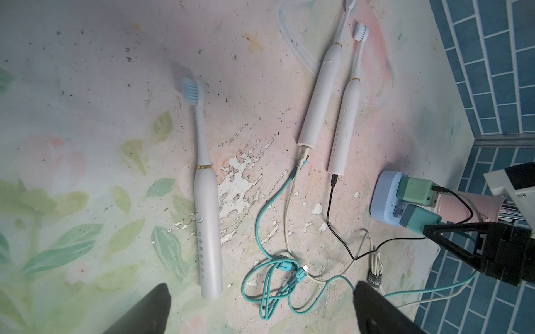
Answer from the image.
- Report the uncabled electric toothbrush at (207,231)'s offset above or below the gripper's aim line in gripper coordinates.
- Down: 1.8 in
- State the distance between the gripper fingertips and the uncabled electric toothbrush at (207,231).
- Around 4.4 in
